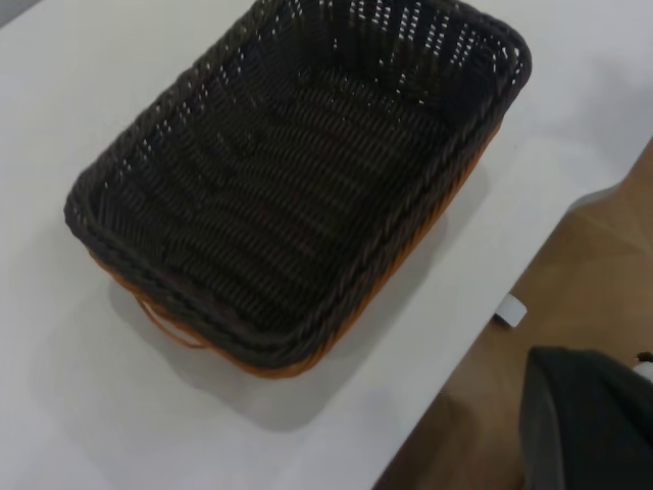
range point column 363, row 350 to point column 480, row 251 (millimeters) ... 139
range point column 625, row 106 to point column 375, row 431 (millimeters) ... 419
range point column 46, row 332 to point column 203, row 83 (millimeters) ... 237
